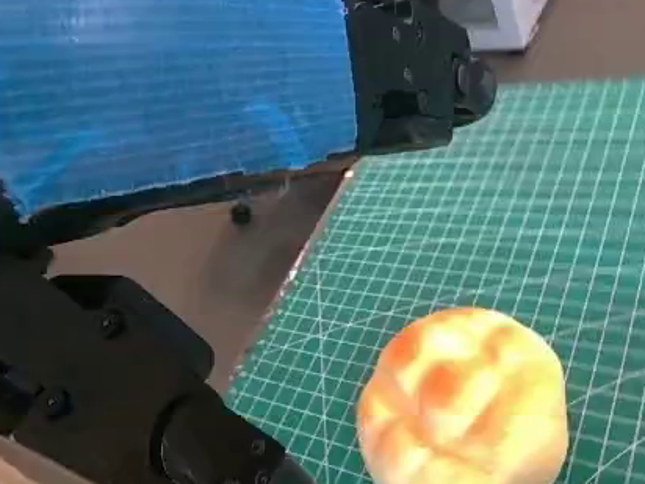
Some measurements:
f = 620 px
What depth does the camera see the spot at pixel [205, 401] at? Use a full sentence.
The spot at pixel [205, 401] appears at a camera distance of 0.095 metres.
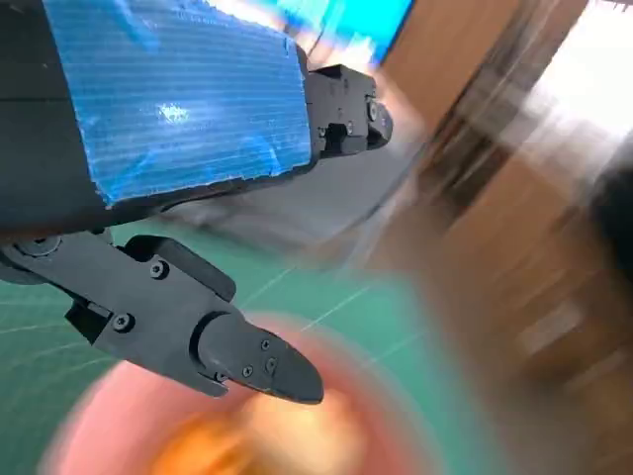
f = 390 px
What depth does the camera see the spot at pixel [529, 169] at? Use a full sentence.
The spot at pixel [529, 169] appears at a camera distance of 2.270 metres.
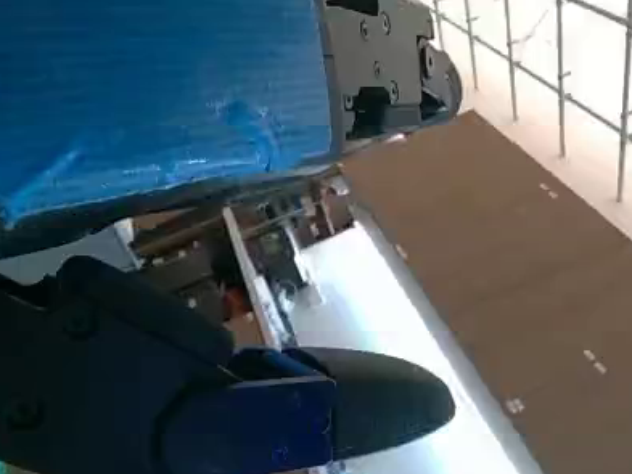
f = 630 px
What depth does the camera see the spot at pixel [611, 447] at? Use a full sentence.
The spot at pixel [611, 447] appears at a camera distance of 1.862 metres.
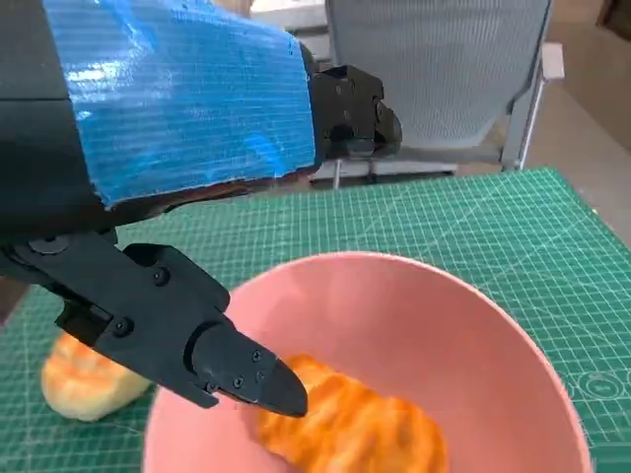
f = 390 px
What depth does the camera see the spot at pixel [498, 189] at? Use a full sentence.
The spot at pixel [498, 189] appears at a camera distance of 0.447 metres.
